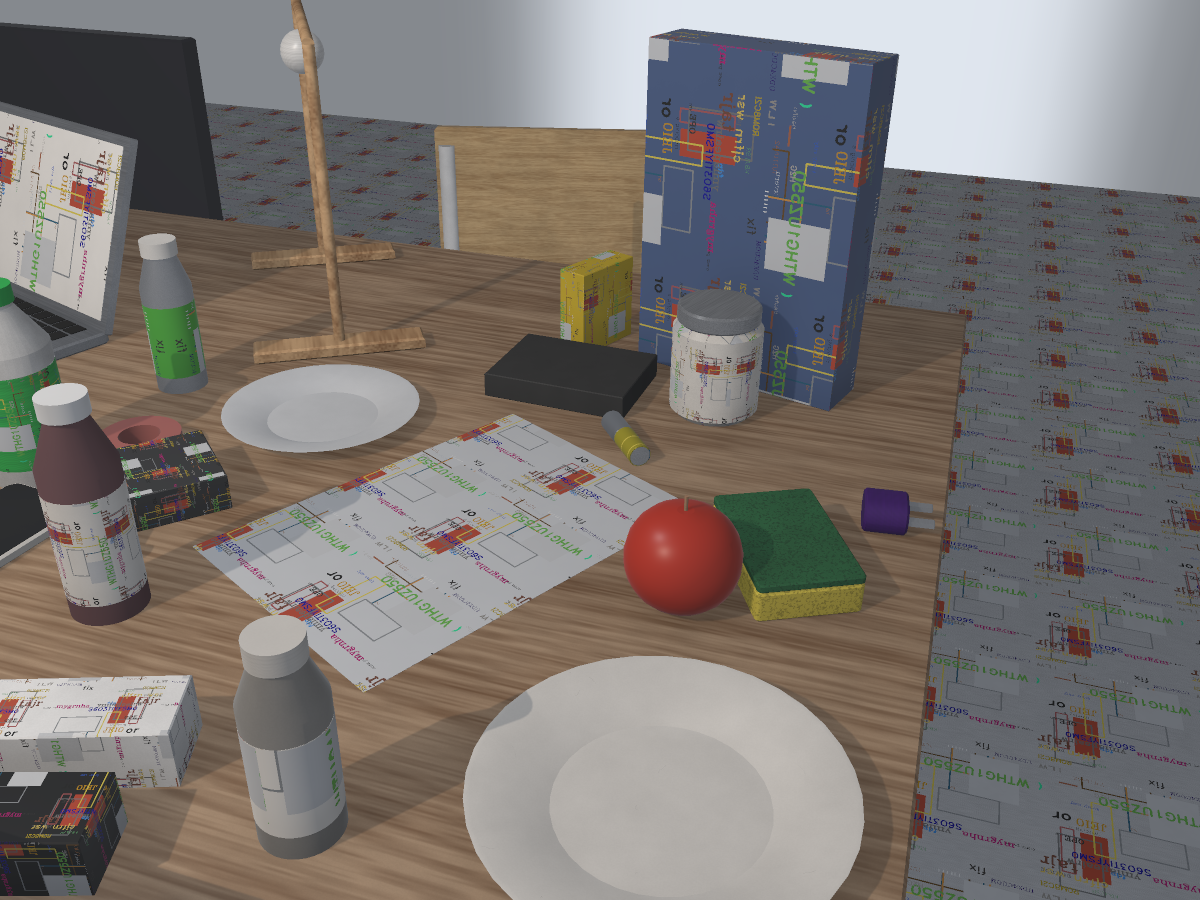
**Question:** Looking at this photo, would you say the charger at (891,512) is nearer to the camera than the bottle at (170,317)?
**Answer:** yes

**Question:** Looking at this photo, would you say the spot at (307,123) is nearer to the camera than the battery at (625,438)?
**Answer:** no

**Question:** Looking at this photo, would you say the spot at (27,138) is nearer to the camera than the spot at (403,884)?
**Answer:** no

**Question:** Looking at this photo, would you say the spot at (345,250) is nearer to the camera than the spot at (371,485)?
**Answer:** no

